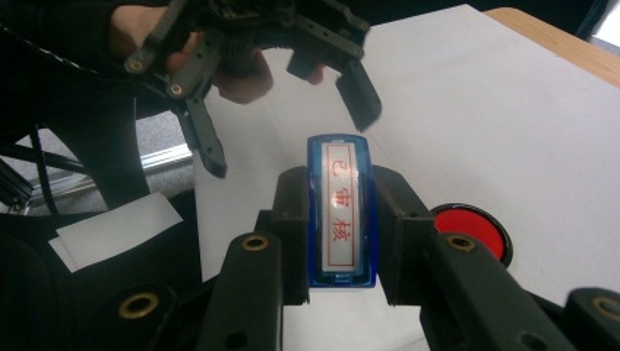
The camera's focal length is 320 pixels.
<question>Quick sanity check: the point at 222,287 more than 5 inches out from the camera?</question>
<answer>No</answer>
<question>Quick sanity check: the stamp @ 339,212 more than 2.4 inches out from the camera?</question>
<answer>Yes</answer>
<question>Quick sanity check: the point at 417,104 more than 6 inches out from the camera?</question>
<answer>Yes</answer>
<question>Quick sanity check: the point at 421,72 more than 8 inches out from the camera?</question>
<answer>Yes</answer>
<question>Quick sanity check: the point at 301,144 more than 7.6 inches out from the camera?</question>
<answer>Yes</answer>
